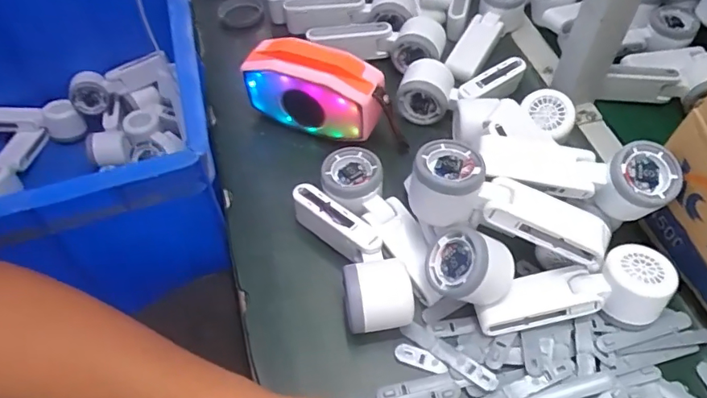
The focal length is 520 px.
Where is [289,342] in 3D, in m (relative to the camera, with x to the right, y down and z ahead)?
(-0.056, 0.127, 0.459)

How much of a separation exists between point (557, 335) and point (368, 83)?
298 millimetres

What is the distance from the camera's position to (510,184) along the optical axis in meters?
0.430

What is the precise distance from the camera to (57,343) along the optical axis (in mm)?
341

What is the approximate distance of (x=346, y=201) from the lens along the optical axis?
486 millimetres

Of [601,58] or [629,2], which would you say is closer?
[629,2]

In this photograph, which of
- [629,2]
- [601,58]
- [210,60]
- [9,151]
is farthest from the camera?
[9,151]

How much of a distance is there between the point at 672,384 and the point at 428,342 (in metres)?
0.206

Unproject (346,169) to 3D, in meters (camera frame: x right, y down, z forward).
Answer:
(-0.006, -0.028, 0.499)

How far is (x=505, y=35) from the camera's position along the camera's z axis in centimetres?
68.3

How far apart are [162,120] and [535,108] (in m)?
0.628

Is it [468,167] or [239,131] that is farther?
[239,131]

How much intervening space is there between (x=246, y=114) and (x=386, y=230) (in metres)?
0.239

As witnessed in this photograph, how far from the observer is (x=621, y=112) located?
62.9cm

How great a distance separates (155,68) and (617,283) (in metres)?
0.769

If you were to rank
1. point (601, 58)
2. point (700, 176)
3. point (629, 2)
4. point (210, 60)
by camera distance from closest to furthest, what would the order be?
point (700, 176), point (629, 2), point (601, 58), point (210, 60)

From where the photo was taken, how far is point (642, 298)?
42.7cm

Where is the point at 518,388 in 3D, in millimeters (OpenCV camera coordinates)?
(135, 155, 414)

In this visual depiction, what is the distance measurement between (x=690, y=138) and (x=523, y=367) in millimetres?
238

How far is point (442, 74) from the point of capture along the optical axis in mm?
598

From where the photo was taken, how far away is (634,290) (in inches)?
16.54

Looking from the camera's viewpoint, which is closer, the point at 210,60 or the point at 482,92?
the point at 482,92

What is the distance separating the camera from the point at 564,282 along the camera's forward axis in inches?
17.10
